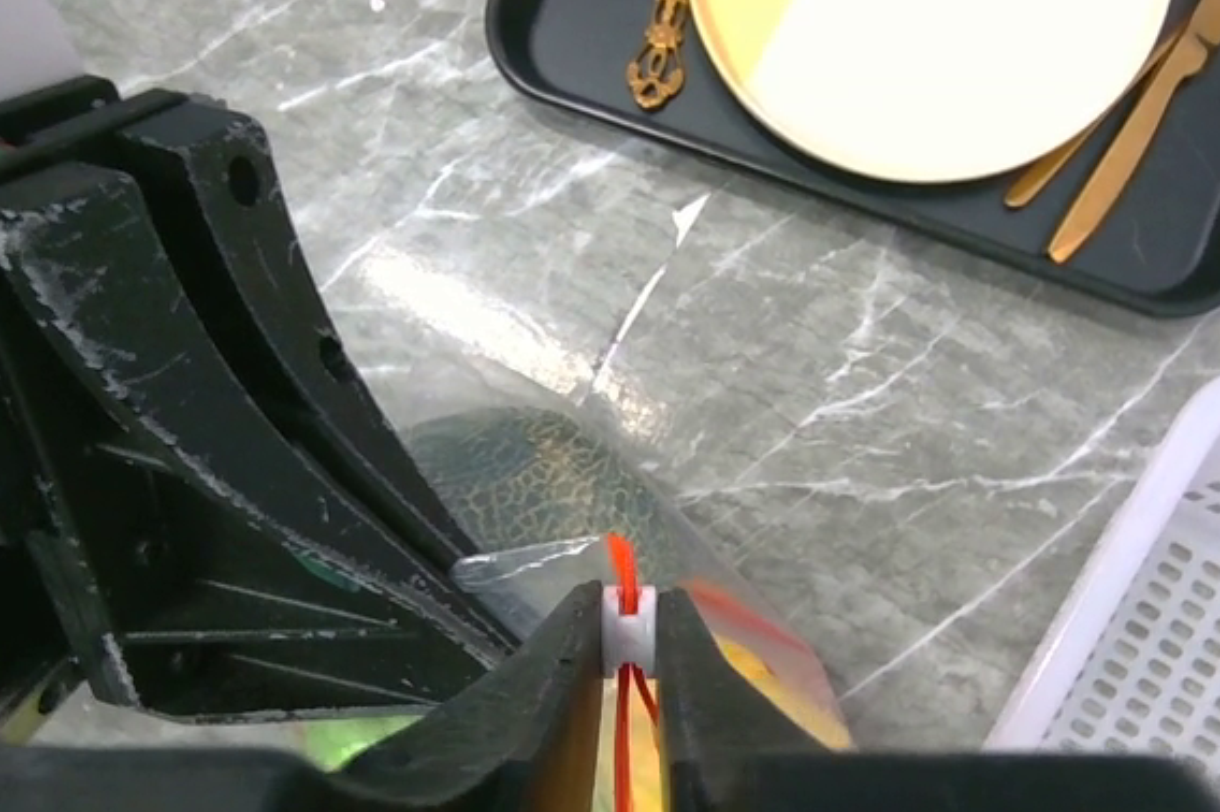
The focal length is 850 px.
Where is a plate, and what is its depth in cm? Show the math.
Position in the image: (896, 87)
Opposite edges: (729, 87), (1124, 87)
Size in pixels = 1124 - 729 = 395 px
Physical size ≈ 16.8 cm
Distance = focal length * physical size / size in pixels = 850 * 16.8 / 395 = 36.2 cm
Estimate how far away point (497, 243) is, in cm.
38.3
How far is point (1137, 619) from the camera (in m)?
0.36
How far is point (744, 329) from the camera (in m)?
0.38
